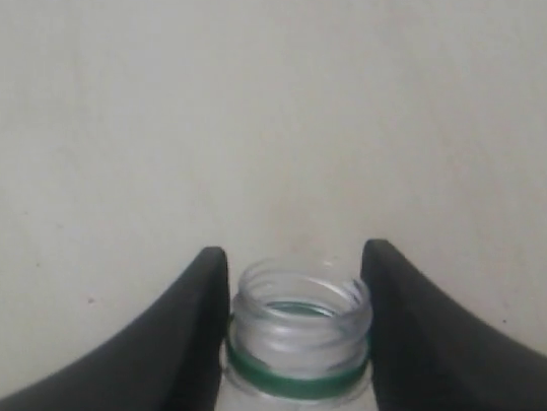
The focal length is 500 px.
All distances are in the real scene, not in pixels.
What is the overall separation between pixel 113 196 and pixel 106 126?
21mm

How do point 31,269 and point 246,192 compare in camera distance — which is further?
point 31,269

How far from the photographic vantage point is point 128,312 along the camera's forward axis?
167 mm

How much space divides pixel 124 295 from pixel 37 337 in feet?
0.12

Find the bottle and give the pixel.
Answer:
(297, 326)

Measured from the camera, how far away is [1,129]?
0.525ft

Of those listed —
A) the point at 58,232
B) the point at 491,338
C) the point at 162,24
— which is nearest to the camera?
the point at 491,338

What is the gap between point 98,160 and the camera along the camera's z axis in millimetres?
155

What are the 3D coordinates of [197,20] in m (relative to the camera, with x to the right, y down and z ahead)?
(-0.021, -0.052, 0.140)

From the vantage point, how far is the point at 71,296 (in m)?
0.17

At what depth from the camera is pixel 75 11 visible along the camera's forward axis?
147 mm

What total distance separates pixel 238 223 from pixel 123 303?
0.05 m

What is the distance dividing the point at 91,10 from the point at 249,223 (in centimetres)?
7.7

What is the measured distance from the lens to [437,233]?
5.50 inches

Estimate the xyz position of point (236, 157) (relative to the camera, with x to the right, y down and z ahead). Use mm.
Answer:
(-11, -14, 148)

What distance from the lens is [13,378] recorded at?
7.25 inches

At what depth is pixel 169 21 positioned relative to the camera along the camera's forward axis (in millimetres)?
142

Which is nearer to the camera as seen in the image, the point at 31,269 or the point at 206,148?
the point at 206,148
